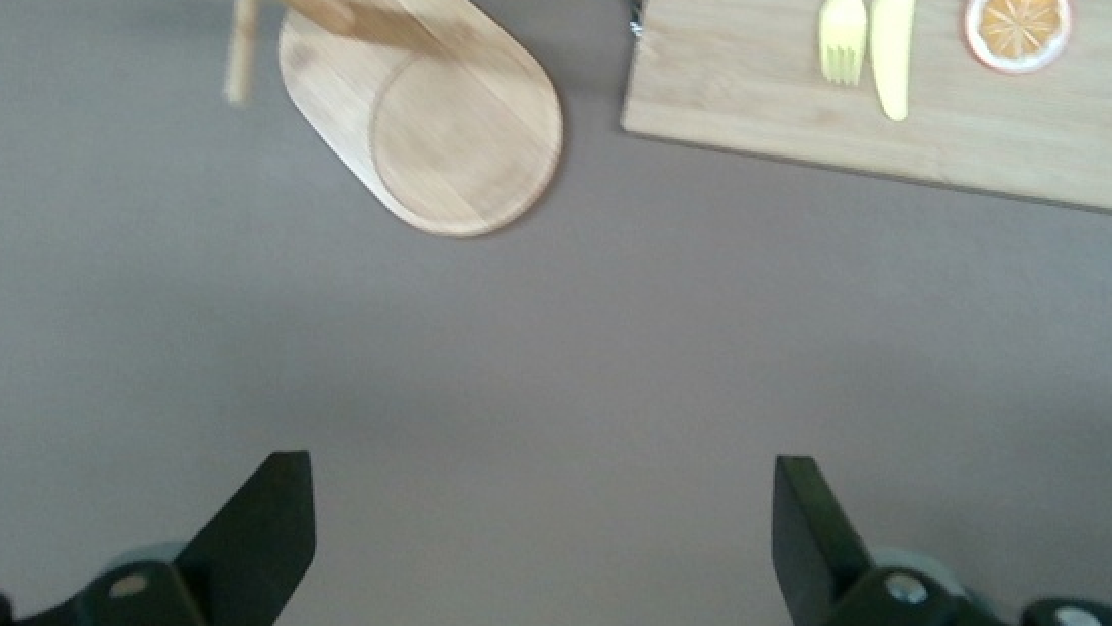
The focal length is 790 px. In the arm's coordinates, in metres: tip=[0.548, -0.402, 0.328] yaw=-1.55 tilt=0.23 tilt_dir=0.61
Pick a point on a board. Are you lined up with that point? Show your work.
Board: pixel (1098, 130)
Where the gripper would land: (646, 355)
Offset right in the image ≈ 0.265 m
Offset up in the image ≈ 0.128 m
Image right, in the arm's axes = (cos(yaw), sin(yaw)) = (cos(-1.55), sin(-1.55)) = (0.021, -1.000)
Image up, in the arm's axes = (-sin(yaw), cos(yaw)) = (1.000, 0.021)
Move = offset right × image right + offset up × image up = 0.265 × (0.021, -1.000) + 0.128 × (1.000, 0.021) = (0.134, -0.262) m
Target = tip + move = (0.548, -0.402) + (0.134, -0.262) = (0.682, -0.664) m
Length of the move = √(0.134² + (-0.262)²) = 0.294 m
Lined up (within 0.02 m)? 0.294 ≥ 0.02, so no
